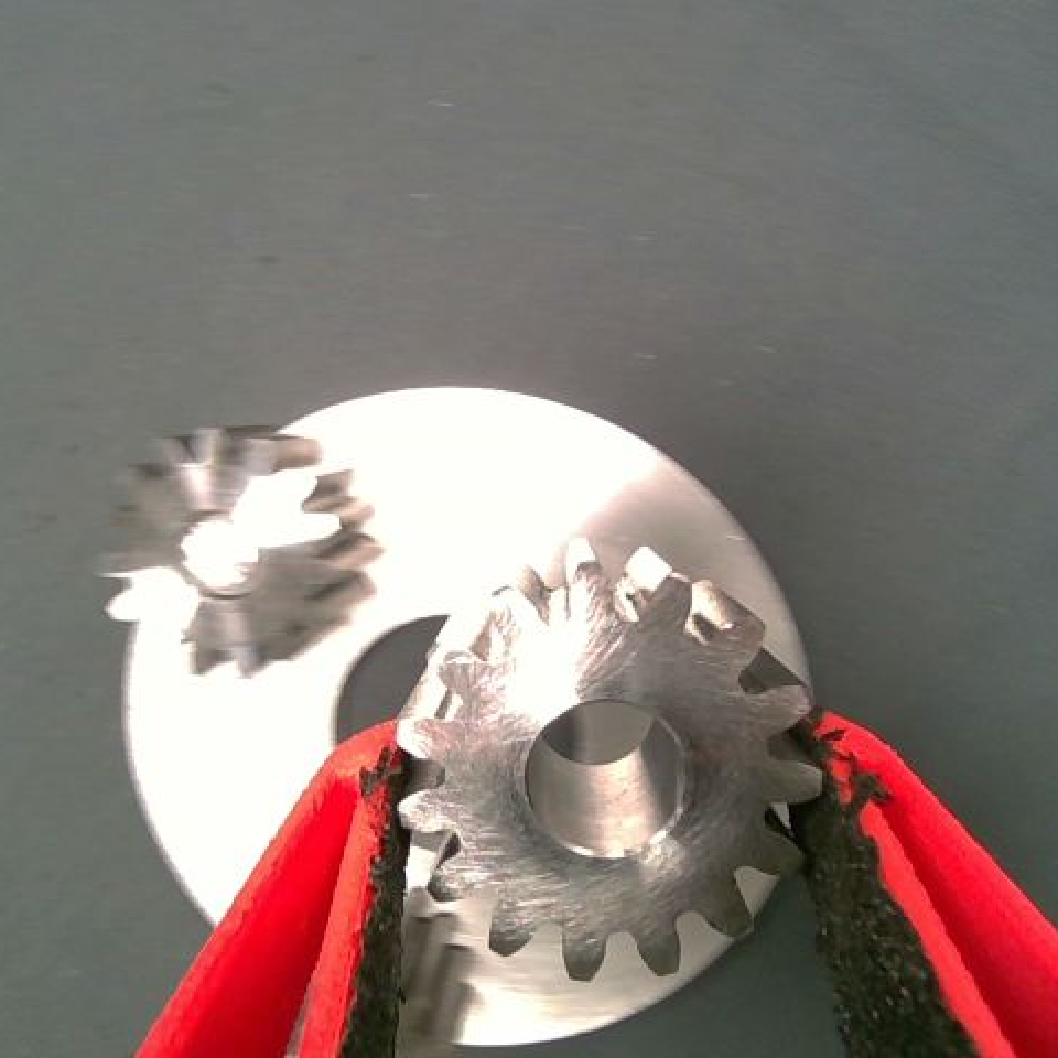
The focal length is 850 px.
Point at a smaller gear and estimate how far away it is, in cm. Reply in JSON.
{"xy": [230, 516], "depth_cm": 13.9}
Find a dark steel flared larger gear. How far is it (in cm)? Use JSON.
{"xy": [556, 805], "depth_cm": 8.5}
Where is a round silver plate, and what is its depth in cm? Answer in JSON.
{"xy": [479, 479], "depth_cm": 16.1}
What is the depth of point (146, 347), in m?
0.171
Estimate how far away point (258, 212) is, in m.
0.168
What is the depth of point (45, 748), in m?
0.179
